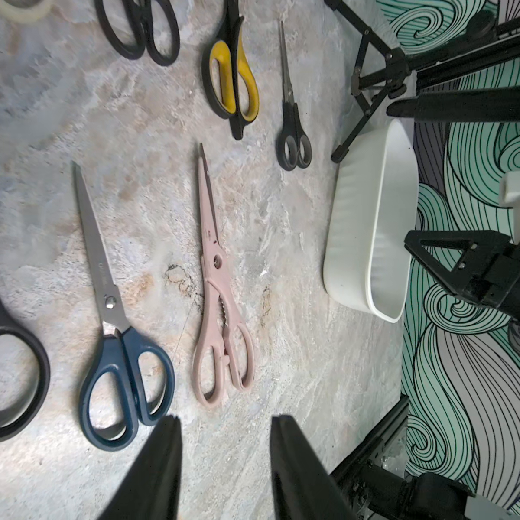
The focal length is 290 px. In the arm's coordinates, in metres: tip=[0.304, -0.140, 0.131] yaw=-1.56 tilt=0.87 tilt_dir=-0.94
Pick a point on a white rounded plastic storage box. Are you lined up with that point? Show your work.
White rounded plastic storage box: at (375, 201)
Going straight down, the gripper lands at: (89, 349)
Offset right in the picture ~ 0.303 m
Offset up in the picture ~ 0.120 m
Picture right, in the arm's axes = (cos(yaw), sin(yaw)) = (cos(-1.56), sin(-1.56)) = (0.011, -1.000)
Picture up, in the arm's axes = (-sin(yaw), cos(yaw)) = (1.000, 0.011)
Move = offset right * picture right + offset up * picture up = 0.303 * (0.011, -1.000) + 0.120 * (1.000, 0.011) = (0.123, -0.302) m
Goal = tip + move = (0.304, -0.140) + (0.123, -0.302) = (0.427, -0.442) m
Distance to move = sqrt(0.123**2 + (-0.302)**2) = 0.326 m
Lined up (within 0.02 m)? 0.326 >= 0.02, so no
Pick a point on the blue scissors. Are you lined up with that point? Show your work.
Blue scissors: at (126, 343)
Going straight down, the gripper lands at: (89, 349)
Offset right in the picture ~ 0.020 m
Offset up in the picture ~ 0.002 m
Picture right, in the arm's axes = (cos(yaw), sin(yaw)) = (cos(-1.56), sin(-1.56)) = (0.011, -1.000)
Picture up, in the arm's axes = (-sin(yaw), cos(yaw)) = (1.000, 0.011)
Move = offset right * picture right + offset up * picture up = 0.020 * (0.011, -1.000) + 0.002 * (1.000, 0.011) = (0.002, -0.020) m
Goal = tip + move = (0.304, -0.140) + (0.002, -0.020) = (0.306, -0.160) m
Distance to move = sqrt(0.002**2 + (-0.020)**2) = 0.02010 m
Lined up (within 0.02 m)? 0.02010 >= 0.02, so no
